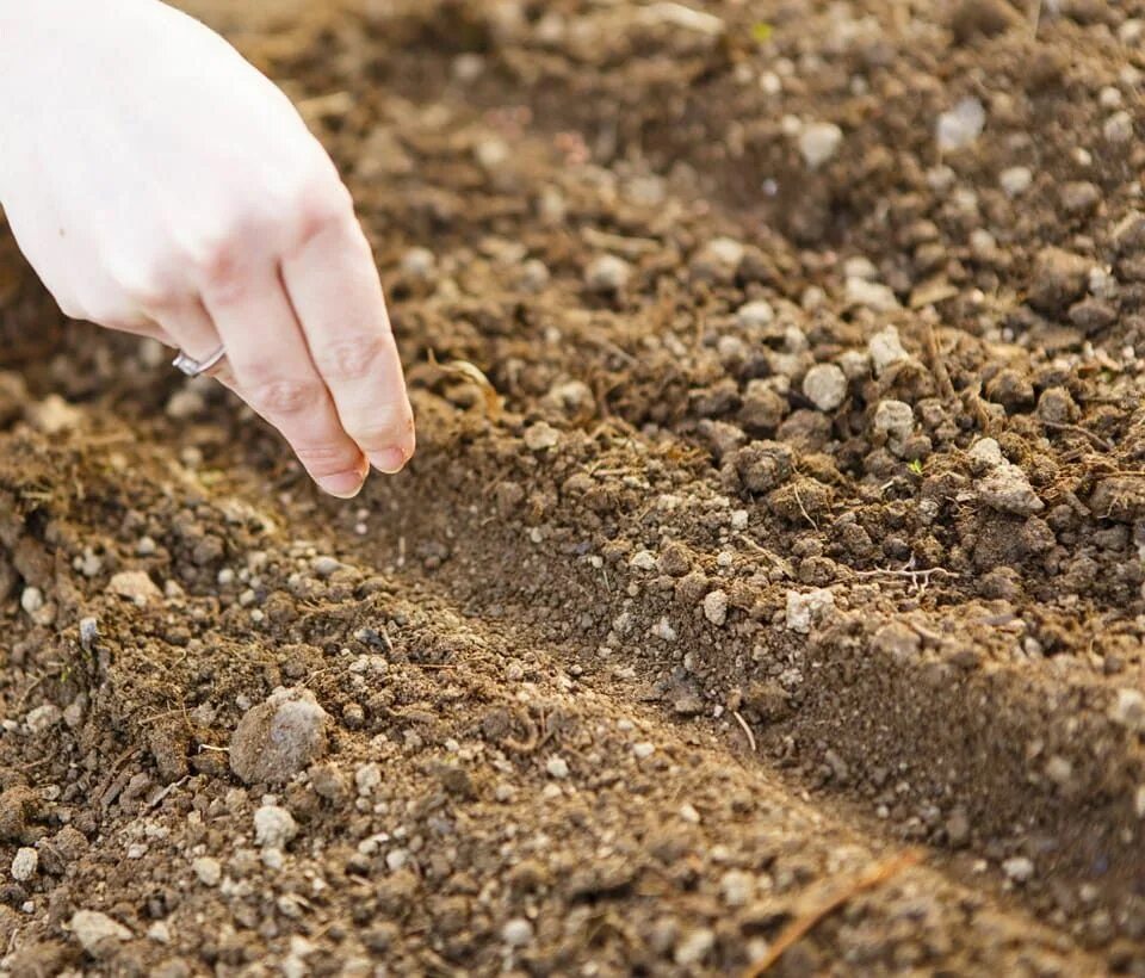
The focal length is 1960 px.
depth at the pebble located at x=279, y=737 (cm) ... 43
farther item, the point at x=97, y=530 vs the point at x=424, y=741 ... point at x=97, y=530
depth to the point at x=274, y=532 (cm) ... 50
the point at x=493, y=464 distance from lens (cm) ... 49
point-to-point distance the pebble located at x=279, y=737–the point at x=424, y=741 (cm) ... 3
